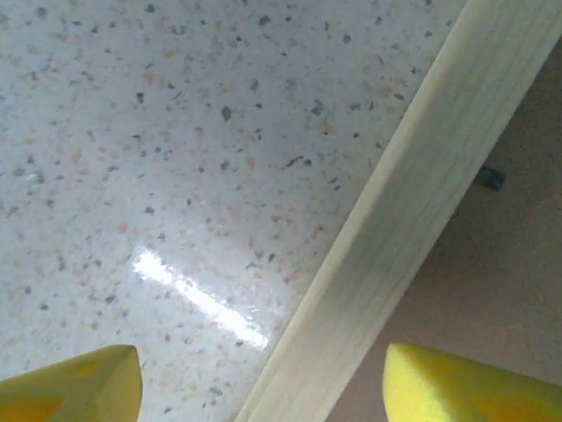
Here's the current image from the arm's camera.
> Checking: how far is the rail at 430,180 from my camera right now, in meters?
0.114 meters.
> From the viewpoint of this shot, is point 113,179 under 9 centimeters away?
Nope.
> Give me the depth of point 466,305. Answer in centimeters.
13.9 centimeters.
